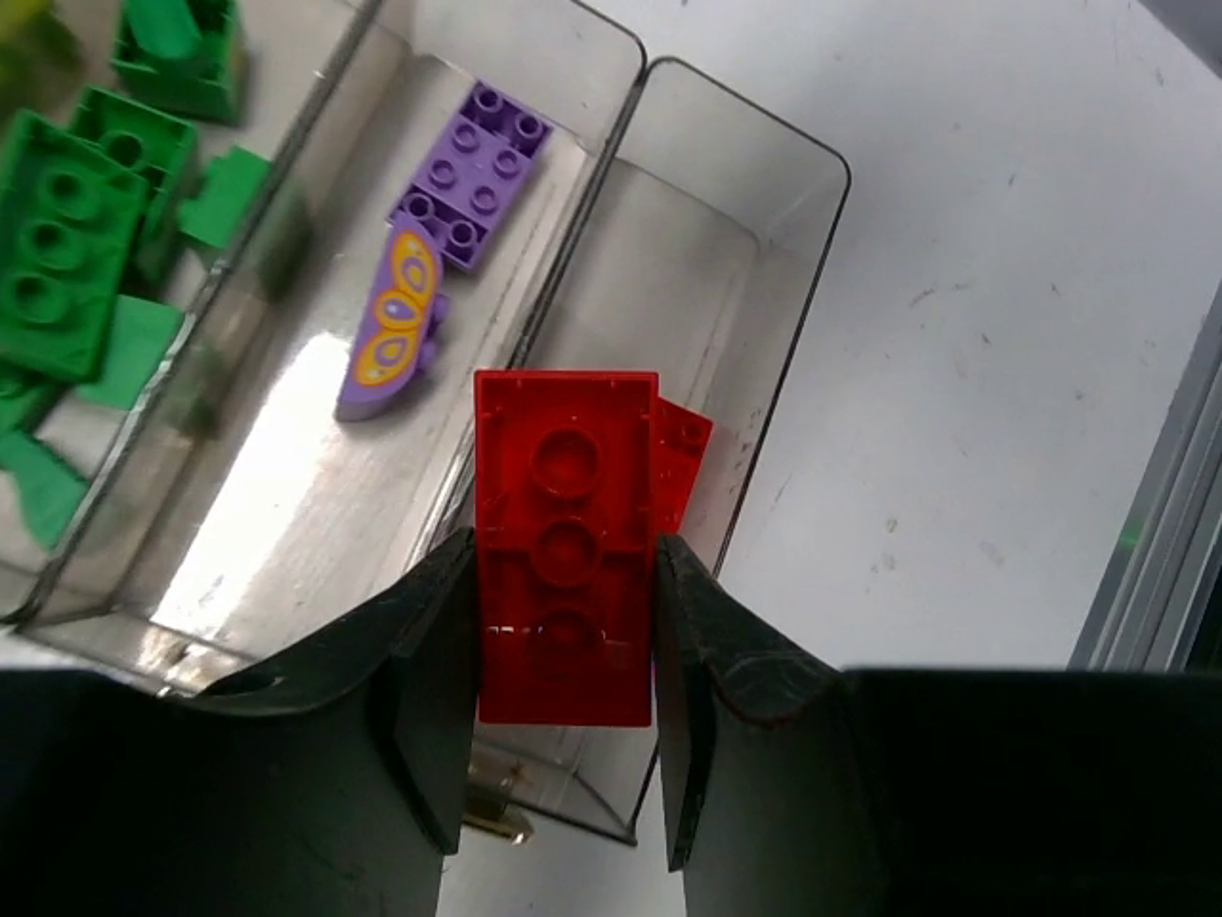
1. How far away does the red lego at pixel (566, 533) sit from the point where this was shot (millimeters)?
That's 137 mm.
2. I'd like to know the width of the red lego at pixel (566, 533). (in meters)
My estimate is 0.032 m.
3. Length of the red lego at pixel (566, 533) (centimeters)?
It's 6.5 cm long.
